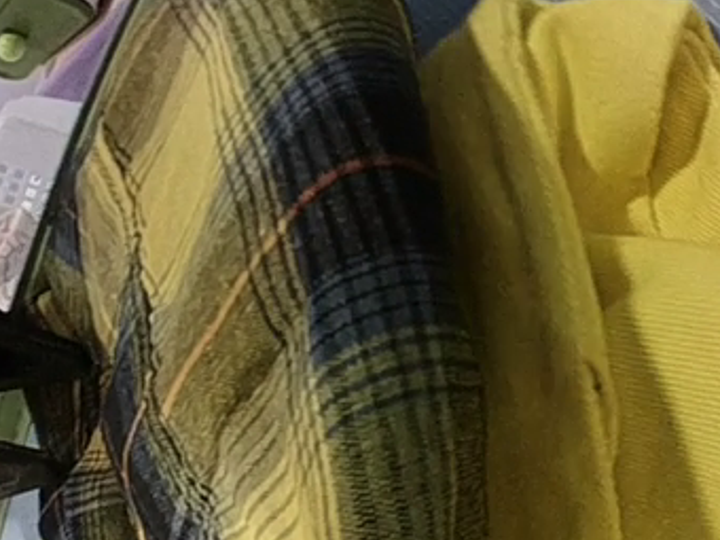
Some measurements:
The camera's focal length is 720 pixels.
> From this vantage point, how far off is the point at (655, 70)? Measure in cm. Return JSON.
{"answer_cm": 14.2}
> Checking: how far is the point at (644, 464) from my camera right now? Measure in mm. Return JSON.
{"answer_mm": 126}
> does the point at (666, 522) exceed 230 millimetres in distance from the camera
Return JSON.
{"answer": false}
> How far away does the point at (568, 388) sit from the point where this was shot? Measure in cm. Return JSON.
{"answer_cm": 13.6}
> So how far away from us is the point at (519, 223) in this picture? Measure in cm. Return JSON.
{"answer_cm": 14.7}
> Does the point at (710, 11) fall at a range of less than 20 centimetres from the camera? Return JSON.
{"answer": true}
